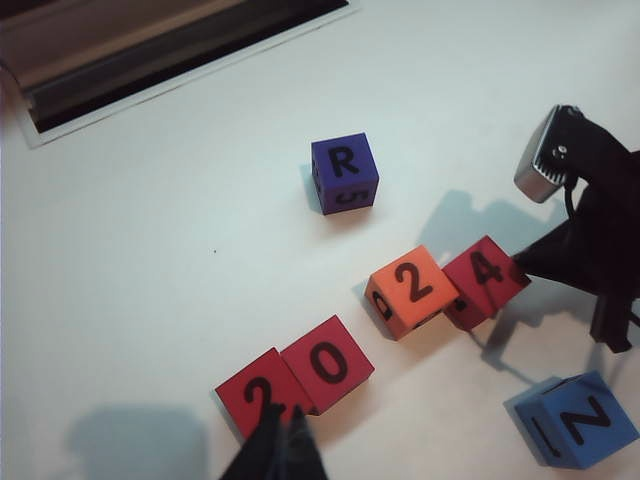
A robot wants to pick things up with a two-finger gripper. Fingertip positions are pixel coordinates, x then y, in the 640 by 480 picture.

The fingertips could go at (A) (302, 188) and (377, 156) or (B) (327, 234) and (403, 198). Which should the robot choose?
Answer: A

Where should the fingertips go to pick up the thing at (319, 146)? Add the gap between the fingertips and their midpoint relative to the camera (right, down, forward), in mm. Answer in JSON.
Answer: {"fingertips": [[301, 185], [382, 170]], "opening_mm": 78, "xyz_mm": [13, -60, 428]}

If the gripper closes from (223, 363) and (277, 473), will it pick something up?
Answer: No

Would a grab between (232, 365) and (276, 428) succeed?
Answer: Yes

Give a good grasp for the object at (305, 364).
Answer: [[270, 341], [327, 429]]

